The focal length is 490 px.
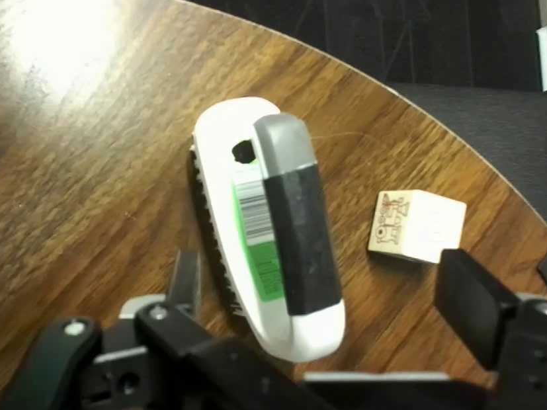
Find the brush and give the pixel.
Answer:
[258,219]

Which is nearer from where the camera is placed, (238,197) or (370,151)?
(238,197)

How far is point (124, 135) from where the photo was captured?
0.202 meters

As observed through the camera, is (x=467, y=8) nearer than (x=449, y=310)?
No

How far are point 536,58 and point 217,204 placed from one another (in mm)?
1952

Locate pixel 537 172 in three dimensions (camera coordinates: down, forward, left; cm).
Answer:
(-7.9, 126.2, -64.7)

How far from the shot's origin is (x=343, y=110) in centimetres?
24.6

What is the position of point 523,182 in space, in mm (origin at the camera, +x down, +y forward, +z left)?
(-54, 1243, -605)

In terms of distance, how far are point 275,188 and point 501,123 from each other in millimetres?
1223

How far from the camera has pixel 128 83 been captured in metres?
0.204

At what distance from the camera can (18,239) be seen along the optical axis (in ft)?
0.604

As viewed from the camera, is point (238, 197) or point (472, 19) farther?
point (472, 19)

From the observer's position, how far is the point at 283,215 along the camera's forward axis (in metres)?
0.162

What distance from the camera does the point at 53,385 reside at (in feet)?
0.289

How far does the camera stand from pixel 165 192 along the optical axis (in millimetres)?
209

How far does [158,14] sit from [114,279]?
117mm

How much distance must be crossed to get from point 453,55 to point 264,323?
1693mm

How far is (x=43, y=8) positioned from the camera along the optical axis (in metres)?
0.192
